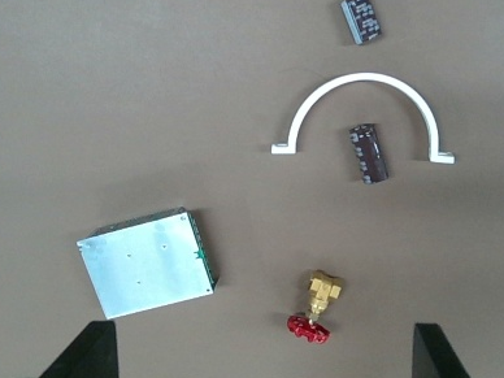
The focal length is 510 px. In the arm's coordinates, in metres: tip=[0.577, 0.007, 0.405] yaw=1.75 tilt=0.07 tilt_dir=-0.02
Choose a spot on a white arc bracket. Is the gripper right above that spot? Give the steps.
White arc bracket: at (279, 148)
Spot straight below the gripper: (292, 158)
Offset right in the picture: about -0.013 m
Offset up in the picture: about 0.014 m
Picture right, in the arm's axes = (cos(yaw), sin(yaw)) = (cos(1.75), sin(1.75)) = (-0.178, 0.984)
Picture up, in the arm's axes = (-sin(yaw), cos(yaw)) = (-0.984, -0.178)
Move = offset right * picture right + offset up * picture up = -0.013 * (-0.178, 0.984) + 0.014 * (-0.984, -0.178) = (-0.011, -0.015) m
New position = tip + move = (0.577, 0.007) + (-0.011, -0.015) = (0.566, -0.008) m
Distance to move = sqrt((-0.011)^2 + (-0.015)^2) = 0.019 m
Lined up (within 0.02 m)? 0.019 < 0.02, so yes
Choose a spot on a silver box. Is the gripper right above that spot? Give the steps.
Silver box: at (146, 264)
Spot straight below the gripper: (292, 158)
Offset right in the picture: about -0.165 m
Offset up in the picture: about -0.112 m
Picture right, in the arm's axes = (cos(yaw), sin(yaw)) = (cos(1.75), sin(1.75)) = (-0.178, 0.984)
Picture up, in the arm's axes = (-sin(yaw), cos(yaw)) = (-0.984, -0.178)
Move = offset right * picture right + offset up * picture up = -0.165 * (-0.178, 0.984) + (-0.112) * (-0.984, -0.178) = (0.140, -0.142) m
New position = tip + move = (0.577, 0.007) + (0.140, -0.142) = (0.717, -0.135) m
Distance to move = sqrt(0.140^2 + (-0.142)^2) = 0.199 m
Lined up (within 0.02 m)? 0.199 >= 0.02, so no
